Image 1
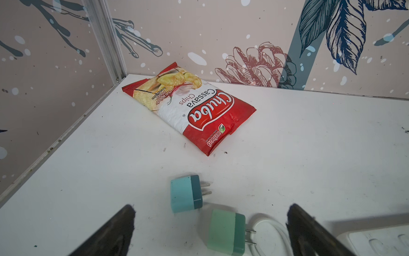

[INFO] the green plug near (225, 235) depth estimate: 0.20 meters.
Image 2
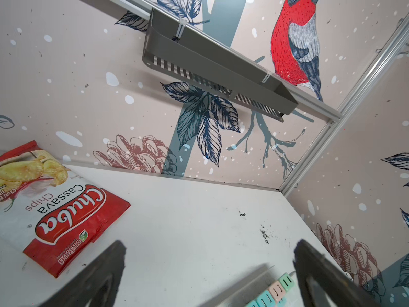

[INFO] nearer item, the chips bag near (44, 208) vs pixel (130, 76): The chips bag near (44, 208).
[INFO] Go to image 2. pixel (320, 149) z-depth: 0.79 meters.
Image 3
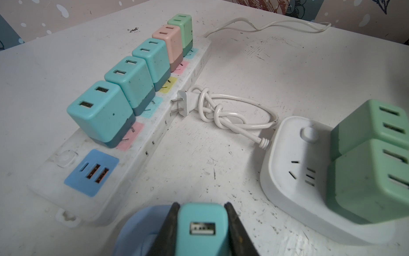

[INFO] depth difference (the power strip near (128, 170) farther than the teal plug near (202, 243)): 0.06 meters.
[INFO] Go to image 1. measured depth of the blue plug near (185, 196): 0.23 meters.
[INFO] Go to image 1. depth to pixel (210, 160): 0.30 meters.
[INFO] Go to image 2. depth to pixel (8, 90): 0.40 meters.
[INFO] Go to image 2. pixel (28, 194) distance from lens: 0.34 meters.
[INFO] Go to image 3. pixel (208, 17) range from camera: 0.42 meters.
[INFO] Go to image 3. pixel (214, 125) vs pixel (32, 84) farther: Pixel (32, 84).
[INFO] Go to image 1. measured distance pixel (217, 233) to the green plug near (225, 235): 0.01 meters.
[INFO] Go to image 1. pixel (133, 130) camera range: 0.35 meters.
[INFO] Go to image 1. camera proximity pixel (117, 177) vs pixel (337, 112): Pixel (117, 177).
